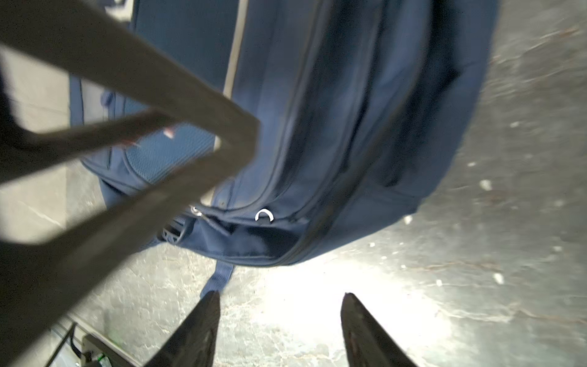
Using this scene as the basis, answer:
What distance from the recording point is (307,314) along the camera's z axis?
7.71 inches

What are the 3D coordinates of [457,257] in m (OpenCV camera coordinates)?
(0.113, 0.048, 0.150)

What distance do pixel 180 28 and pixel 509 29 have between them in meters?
0.221

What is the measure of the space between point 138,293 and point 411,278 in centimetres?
38.4

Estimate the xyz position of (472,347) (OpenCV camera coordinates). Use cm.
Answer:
(12.0, 10.3, 14.7)

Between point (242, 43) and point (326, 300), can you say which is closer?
point (242, 43)

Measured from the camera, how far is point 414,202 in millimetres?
154

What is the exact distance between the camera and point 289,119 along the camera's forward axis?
0.376 feet

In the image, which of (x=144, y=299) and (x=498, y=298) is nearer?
(x=498, y=298)

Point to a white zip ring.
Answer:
[264, 215]

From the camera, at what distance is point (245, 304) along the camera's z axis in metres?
0.227

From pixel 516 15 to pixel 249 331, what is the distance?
1.063ft

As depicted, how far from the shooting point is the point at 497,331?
142mm

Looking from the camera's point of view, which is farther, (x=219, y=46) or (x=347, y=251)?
(x=347, y=251)

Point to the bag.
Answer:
(334,126)

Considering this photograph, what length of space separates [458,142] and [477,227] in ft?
0.181

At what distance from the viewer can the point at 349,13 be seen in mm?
114

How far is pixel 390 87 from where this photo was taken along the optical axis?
0.121m

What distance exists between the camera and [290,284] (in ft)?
0.667
